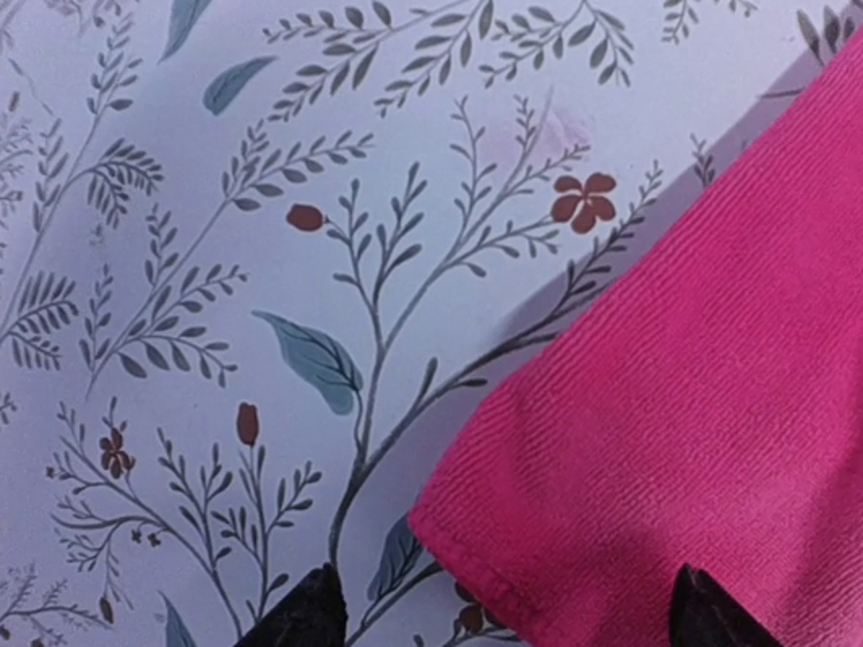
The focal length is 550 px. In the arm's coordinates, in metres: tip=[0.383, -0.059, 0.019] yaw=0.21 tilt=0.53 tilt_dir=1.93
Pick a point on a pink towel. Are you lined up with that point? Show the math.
Pink towel: at (771, 360)
Where the gripper would land: (508, 595)
Offset right in the picture ≈ 0.051 m
Offset up in the picture ≈ 0.044 m
Picture right, in the arm's axes = (cos(yaw), sin(yaw)) = (cos(0.21), sin(0.21)) = (0.978, 0.208)
Picture up, in the arm's axes = (-sin(yaw), cos(yaw)) = (-0.208, 0.978)
Move = offset right × picture right + offset up × picture up = 0.051 × (0.978, 0.208) + 0.044 × (-0.208, 0.978) = (0.041, 0.054) m
Goal = tip + move = (0.383, -0.059) + (0.041, 0.054) = (0.424, -0.005) m
Distance to move = √(0.041² + 0.054²) = 0.068 m
Lined up (within 0.02 m)? 0.068 ≥ 0.02, so no
